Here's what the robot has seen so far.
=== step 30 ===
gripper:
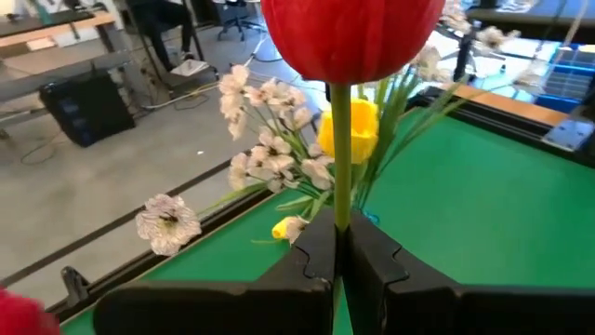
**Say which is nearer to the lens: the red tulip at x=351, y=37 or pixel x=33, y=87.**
red tulip at x=351, y=37

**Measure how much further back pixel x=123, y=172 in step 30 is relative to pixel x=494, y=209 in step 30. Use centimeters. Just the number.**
174

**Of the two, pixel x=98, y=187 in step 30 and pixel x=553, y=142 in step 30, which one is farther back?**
pixel x=98, y=187 in step 30

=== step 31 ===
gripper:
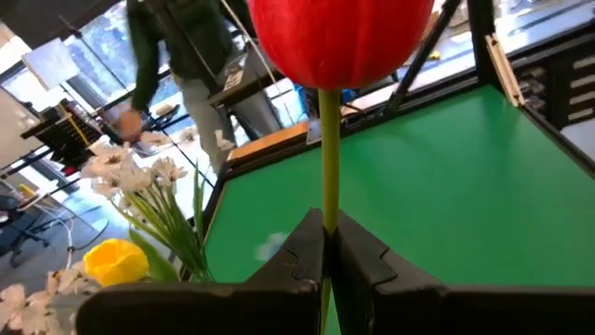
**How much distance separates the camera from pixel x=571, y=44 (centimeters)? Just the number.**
63

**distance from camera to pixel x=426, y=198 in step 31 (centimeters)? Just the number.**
53

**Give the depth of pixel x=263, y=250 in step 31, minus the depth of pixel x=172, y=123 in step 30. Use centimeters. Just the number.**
-213

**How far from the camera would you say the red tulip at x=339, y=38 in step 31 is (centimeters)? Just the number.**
6

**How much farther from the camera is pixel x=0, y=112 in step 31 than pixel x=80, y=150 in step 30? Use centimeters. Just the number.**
50

